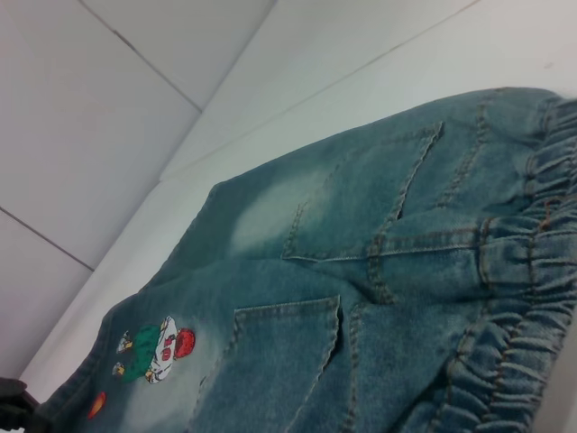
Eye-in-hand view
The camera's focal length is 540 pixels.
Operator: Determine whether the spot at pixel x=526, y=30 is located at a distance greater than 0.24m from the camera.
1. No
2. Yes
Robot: 2
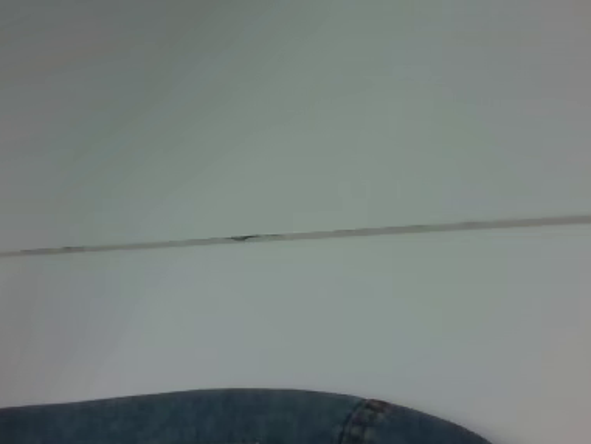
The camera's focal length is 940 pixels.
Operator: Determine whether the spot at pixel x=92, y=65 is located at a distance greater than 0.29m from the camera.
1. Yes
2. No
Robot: 1
